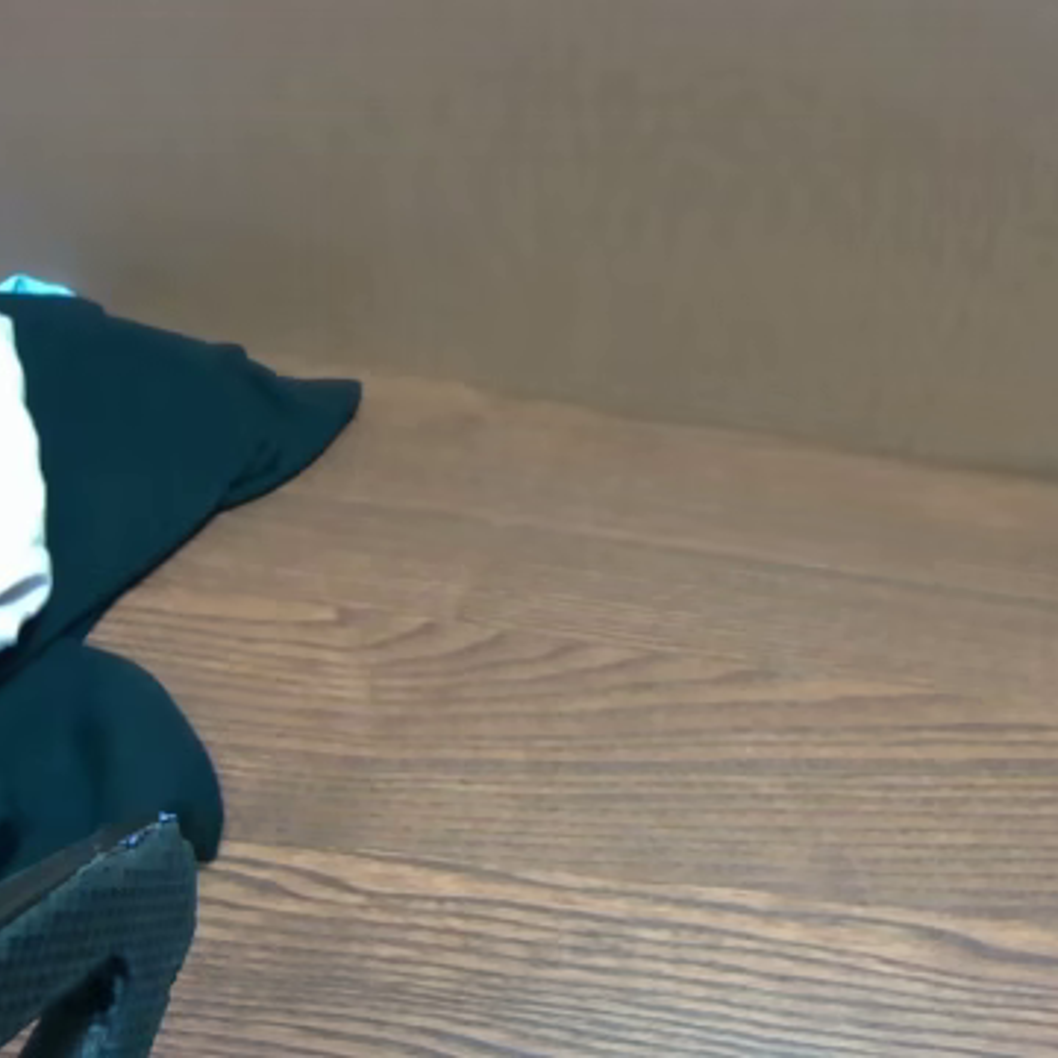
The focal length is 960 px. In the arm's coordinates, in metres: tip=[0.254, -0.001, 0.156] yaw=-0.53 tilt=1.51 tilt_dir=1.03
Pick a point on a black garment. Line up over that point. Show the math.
Black garment: pixel (10, 753)
Spot straight below the gripper: below the image
Offset right in the image ~ -0.165 m
Offset up in the image ~ 0.147 m
Image right, in the arm's axes = (cos(yaw), sin(yaw)) = (cos(-0.53), sin(-0.53)) = (0.863, -0.506)
Image up, in the arm's axes = (-sin(yaw), cos(yaw)) = (0.506, 0.863)
Move = offset right * image right + offset up * image up = -0.165 * (0.863, -0.506) + 0.147 * (0.506, 0.863) = (-0.068, 0.210) m
Goal = tip + move = (0.254, -0.001) + (-0.068, 0.210) = (0.186, 0.209) m
Distance to move = sqrt((-0.068)**2 + 0.210**2) = 0.221 m
Lined up before moving (within 0.02 m)? 0.221 >= 0.02, so no
